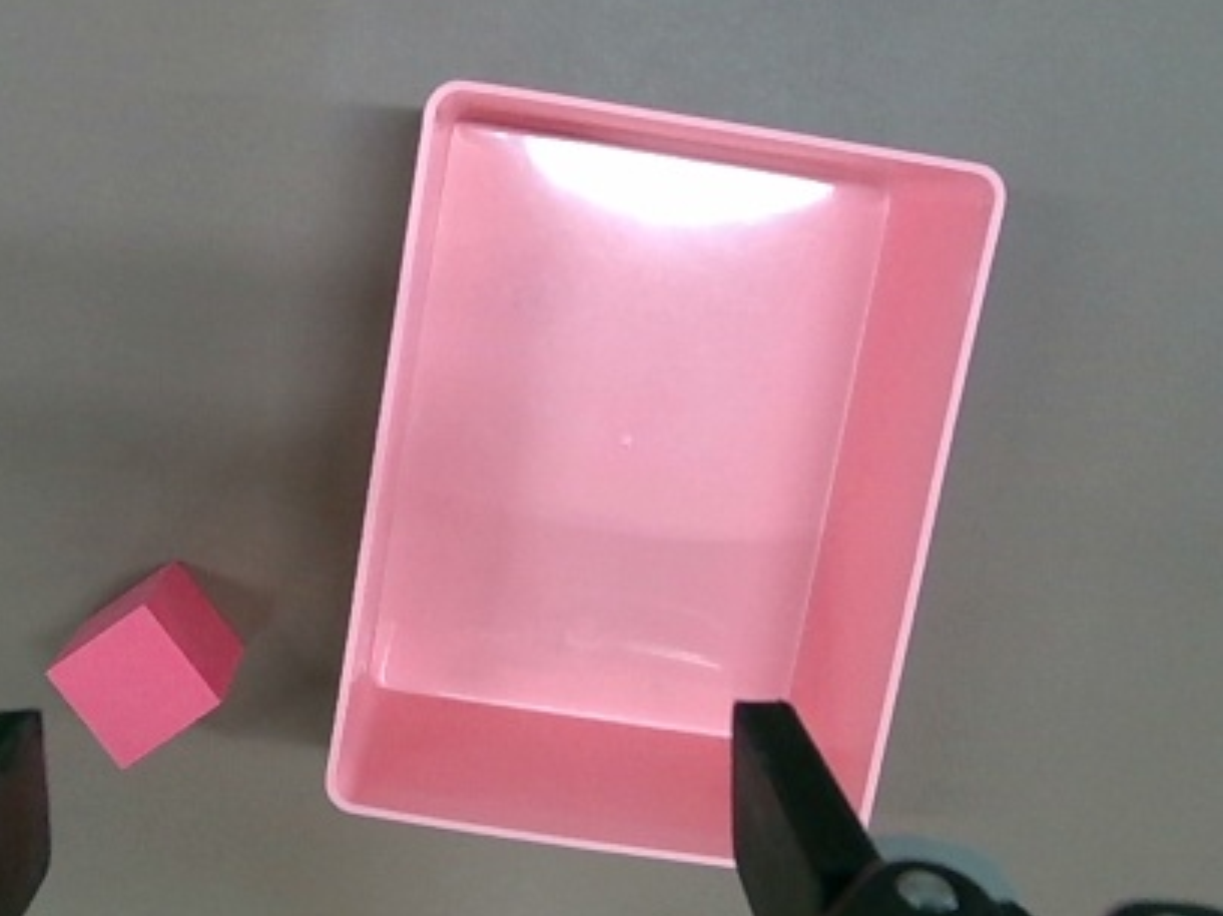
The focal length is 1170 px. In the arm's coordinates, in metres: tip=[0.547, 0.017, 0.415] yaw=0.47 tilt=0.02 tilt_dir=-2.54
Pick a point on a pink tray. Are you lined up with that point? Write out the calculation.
Pink tray: pixel (683, 334)
Where the gripper would land: (453, 322)
Gap right in the picture ≈ 0.114 m
Gap up in the picture ≈ -0.007 m
Picture right, in the arm's axes = (cos(yaw), sin(yaw)) = (cos(0.47), sin(0.47)) = (0.892, 0.453)
Picture up, in the arm's axes = (-sin(yaw), cos(yaw)) = (-0.453, 0.892)
Move = gap right · picture right + gap up · picture up = 0.114 · (0.892, 0.453) + (-0.007) · (-0.453, 0.892) = (0.105, 0.045) m
Goal = tip + move = (0.547, 0.017) + (0.105, 0.045) = (0.652, 0.062) m
Distance to move = √(0.105² + 0.045²) = 0.114 m
Lined up (within 0.02 m)? 0.114 ≥ 0.02, so no
